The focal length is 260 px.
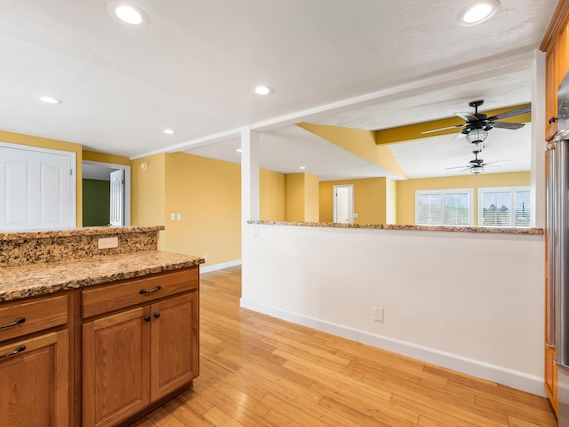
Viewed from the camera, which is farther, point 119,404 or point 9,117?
point 9,117

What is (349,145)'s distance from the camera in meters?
4.29

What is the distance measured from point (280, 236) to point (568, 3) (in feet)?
8.59

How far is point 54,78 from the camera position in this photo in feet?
7.08

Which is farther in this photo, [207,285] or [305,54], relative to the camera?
[207,285]

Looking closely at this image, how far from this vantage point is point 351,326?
251cm

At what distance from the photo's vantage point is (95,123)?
10.7 feet

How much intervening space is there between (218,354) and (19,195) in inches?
144

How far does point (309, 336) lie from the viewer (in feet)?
8.45

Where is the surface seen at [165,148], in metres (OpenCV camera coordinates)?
(-2.04, -1.12, 4.51)

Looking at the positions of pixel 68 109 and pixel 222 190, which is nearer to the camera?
pixel 68 109

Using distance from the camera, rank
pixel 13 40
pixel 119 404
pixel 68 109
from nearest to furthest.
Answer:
pixel 119 404
pixel 13 40
pixel 68 109

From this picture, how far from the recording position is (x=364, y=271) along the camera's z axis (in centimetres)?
244

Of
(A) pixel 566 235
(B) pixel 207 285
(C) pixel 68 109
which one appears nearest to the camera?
(A) pixel 566 235

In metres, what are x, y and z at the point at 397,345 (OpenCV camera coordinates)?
(0.97, 1.13, 2.25)

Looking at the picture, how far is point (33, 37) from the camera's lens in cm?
162

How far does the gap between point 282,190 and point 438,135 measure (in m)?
3.98

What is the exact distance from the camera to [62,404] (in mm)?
1189

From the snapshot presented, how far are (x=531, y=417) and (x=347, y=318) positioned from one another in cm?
131

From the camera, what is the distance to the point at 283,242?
303 cm

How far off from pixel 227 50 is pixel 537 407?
3006 mm

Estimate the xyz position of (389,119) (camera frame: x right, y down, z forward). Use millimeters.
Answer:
(1537, -1374, 3844)

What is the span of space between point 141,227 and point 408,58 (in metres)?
2.31
